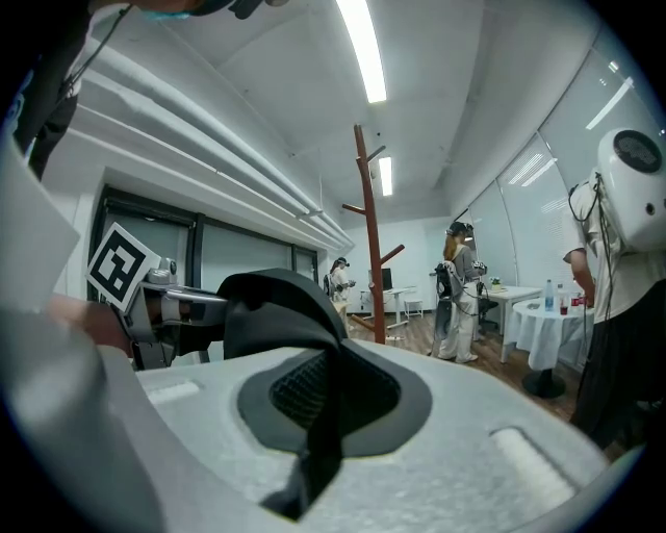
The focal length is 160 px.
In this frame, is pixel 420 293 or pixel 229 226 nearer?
pixel 229 226

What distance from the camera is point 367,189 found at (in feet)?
1.702

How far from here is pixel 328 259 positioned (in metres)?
3.803

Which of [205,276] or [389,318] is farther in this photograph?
[389,318]

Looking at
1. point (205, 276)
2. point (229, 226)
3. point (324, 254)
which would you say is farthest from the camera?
point (324, 254)

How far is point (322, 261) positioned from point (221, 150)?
305.1 cm

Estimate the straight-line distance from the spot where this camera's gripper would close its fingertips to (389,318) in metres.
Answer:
4.244

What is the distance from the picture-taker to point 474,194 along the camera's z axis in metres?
2.423

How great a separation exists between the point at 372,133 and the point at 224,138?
2460mm

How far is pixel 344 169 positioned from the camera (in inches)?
122.36

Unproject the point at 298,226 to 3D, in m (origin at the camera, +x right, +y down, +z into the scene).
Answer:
(-0.611, -0.611, 2.520)

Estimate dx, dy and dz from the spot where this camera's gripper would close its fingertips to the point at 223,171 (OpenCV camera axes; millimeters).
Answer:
(-932, -827, 939)

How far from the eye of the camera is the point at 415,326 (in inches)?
119.74

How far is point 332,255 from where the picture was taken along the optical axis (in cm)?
406.0

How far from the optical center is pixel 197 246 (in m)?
1.254

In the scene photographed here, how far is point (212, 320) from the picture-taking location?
14.7cm

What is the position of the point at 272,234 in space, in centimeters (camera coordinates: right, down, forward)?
(-94.3, -43.0, 224.1)

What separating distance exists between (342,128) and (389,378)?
2994 mm

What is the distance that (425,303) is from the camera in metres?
3.777

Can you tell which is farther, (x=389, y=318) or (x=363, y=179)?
(x=389, y=318)

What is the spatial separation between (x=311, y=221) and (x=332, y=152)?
4.813ft

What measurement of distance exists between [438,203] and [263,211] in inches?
176.09

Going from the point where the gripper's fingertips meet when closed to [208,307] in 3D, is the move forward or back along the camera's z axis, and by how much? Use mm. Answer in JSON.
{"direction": "forward", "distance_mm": 37}

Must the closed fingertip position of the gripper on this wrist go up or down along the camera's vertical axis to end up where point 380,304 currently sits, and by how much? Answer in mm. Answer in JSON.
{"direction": "down", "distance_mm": 78}

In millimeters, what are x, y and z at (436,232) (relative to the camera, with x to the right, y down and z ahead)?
(2766, -840, 3827)

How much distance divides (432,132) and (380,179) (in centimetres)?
157.3

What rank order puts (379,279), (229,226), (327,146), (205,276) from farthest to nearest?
(327,146) > (229,226) > (205,276) > (379,279)
